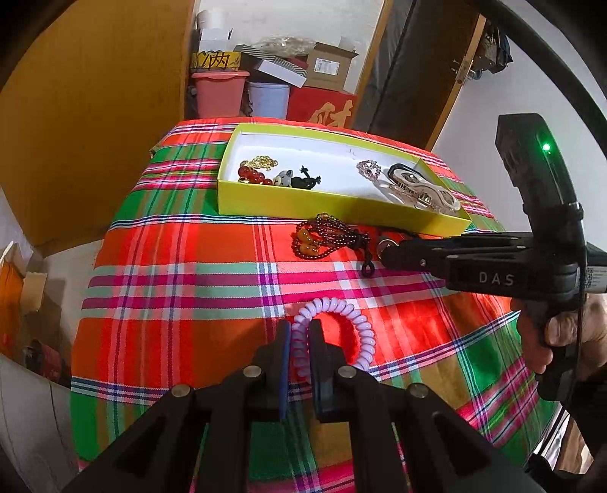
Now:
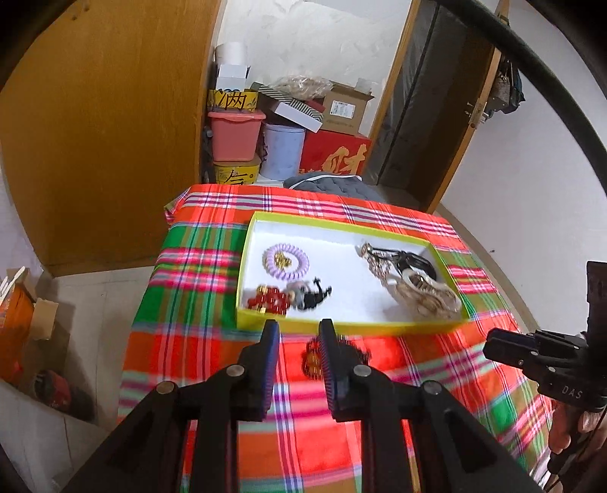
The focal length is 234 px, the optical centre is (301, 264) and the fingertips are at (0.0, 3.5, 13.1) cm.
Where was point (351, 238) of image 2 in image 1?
[338, 149]
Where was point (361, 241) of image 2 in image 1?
[349, 152]
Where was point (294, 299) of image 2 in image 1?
[280, 182]
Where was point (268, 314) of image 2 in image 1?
[251, 185]
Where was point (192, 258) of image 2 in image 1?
[176, 166]
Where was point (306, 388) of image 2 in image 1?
[298, 268]
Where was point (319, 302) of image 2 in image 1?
[307, 187]
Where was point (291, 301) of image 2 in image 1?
[278, 184]
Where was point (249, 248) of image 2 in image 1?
[232, 149]
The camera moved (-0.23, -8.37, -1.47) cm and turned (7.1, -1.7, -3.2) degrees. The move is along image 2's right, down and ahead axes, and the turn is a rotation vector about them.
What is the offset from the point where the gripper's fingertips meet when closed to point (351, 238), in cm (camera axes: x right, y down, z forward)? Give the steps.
Match in image 1: (338, 149)
Lens distortion: too large to triangulate
Depth ~ 32.7 cm
Right of the camera ~ 7.1 cm
Down from the camera ~ -3.8 cm
Offset = (right, down, depth) - fingertips = (7.1, -3.8, 32.7) - (0.0, 3.5, 13.1) = (7.1, -7.3, 19.6) cm
Between the fingers? no
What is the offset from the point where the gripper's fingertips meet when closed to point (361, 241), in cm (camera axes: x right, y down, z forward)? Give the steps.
Match in image 1: (349, 152)
Lens distortion: too large to triangulate
Depth ~ 33.0 cm
Right of the camera ~ 8.7 cm
Down from the camera ~ -3.4 cm
Offset = (right, down, depth) - fingertips = (8.7, -3.4, 33.0) - (0.0, 3.5, 13.1) = (8.7, -6.9, 19.9) cm
Between the fingers? no
